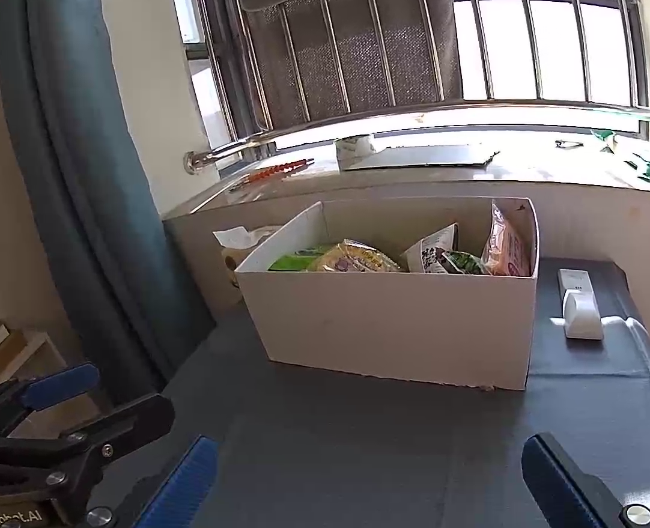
Let me know the depth of the blue-grey table seen at (372, 487). 244 millimetres
Is point (352, 206) less than 1000 millimetres from the camera? Yes
which one is more distant the blue curtain seen at (84, 127) or the white cardboard box seen at (402, 325) The blue curtain
270 millimetres: is point (518, 157) farther than that from the camera? Yes
what is distance of point (288, 206) to the camera 645 millimetres
What's the range from the camera to point (103, 178)? 621 millimetres
